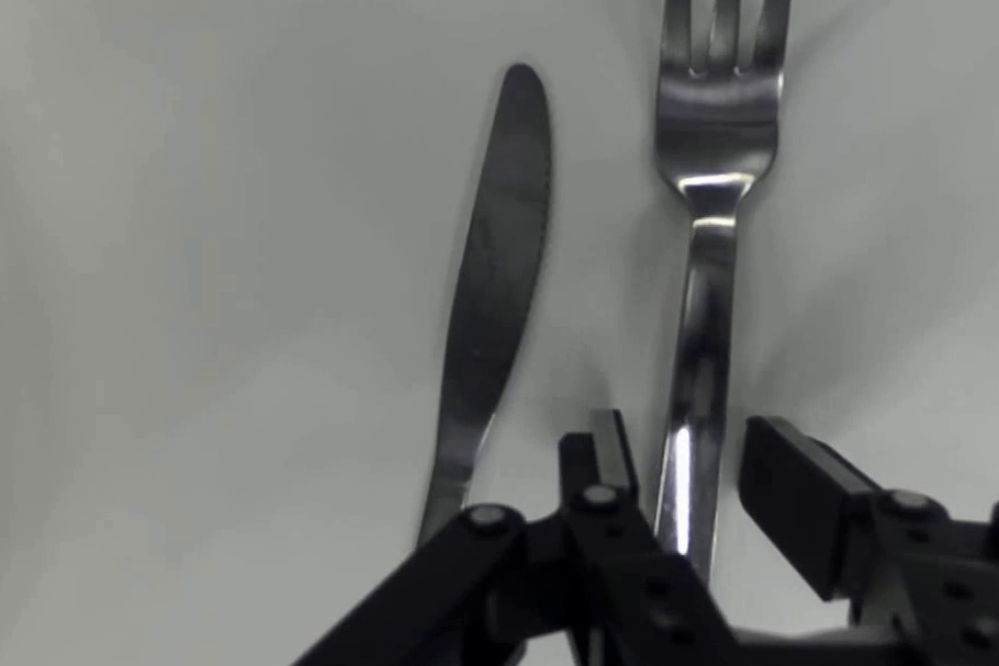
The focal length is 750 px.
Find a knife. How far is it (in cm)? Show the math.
Location: (501, 262)
Edges: (454, 299), (527, 315)
Apparent span = √((527 - 454)² + (315 - 299)²) = 75 px
Actual span ≈ 1.7 cm
Distance from the camera = focal length × actual span / apparent span = 750 × 1.7 / 75 = 17.0 cm
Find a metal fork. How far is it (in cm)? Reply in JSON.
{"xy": [720, 98], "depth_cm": 15.2}
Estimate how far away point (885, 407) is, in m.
0.163
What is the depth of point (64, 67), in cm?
17.0
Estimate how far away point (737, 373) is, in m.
0.165
